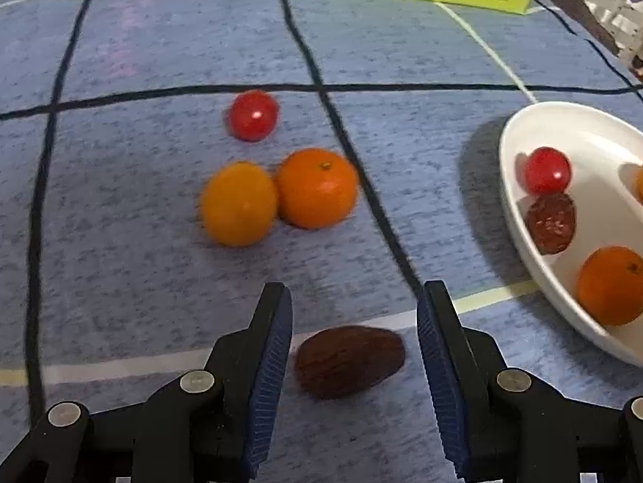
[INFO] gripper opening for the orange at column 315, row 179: 3.4 cm
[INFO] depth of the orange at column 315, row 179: 18.8 cm
